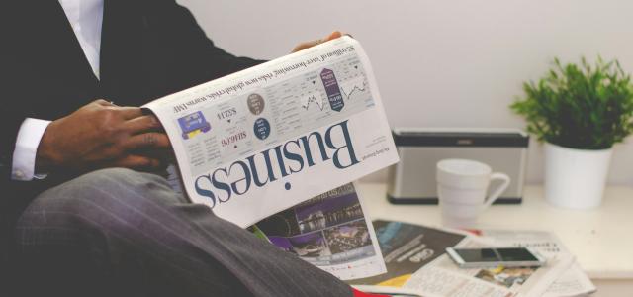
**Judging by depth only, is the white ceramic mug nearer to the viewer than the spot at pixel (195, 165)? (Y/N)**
N

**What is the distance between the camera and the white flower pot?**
1.8 m

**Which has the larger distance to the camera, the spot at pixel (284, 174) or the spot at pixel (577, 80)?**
The spot at pixel (577, 80)

